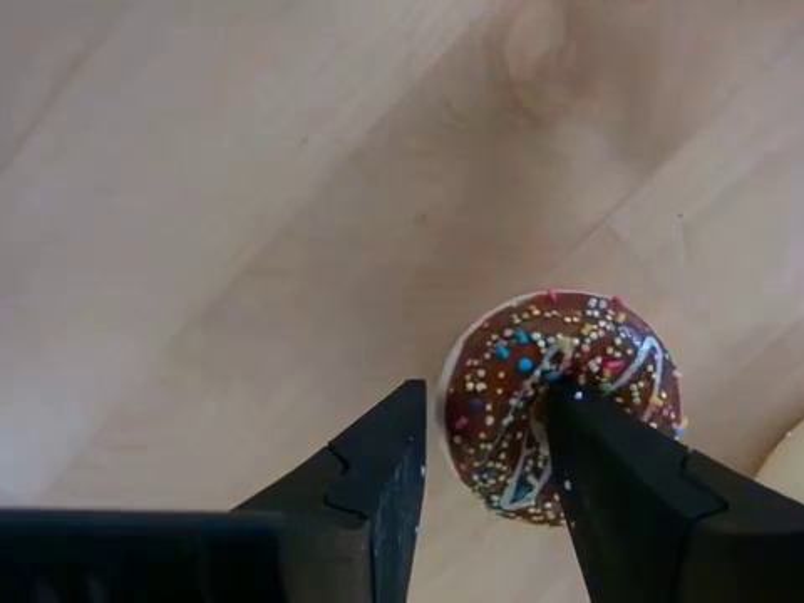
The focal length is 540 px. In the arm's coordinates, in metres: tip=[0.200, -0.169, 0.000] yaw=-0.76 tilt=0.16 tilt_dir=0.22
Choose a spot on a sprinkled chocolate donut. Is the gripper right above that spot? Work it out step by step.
Sprinkled chocolate donut: pixel (558, 334)
Going straight down, the gripper lands at: (470, 401)
Gap right in the image: about 0.015 m
Gap up in the image: about 0.016 m
Image right, in the arm's axes = (cos(yaw), sin(yaw)) = (cos(-0.76), sin(-0.76)) = (0.725, -0.689)
Image up, in the arm's axes = (-sin(yaw), cos(yaw)) = (0.689, 0.725)
Move = gap right * image right + gap up * image up = 0.015 * (0.725, -0.689) + 0.016 * (0.689, 0.725) = (0.022, 0.001) m
Goal = tip + move = (0.200, -0.169) + (0.022, 0.001) = (0.222, -0.168) m
Distance to move = sqrt(0.022^2 + 0.001^2) = 0.022 m
Lined up (within 0.02 m)? 0.022 >= 0.02, so no
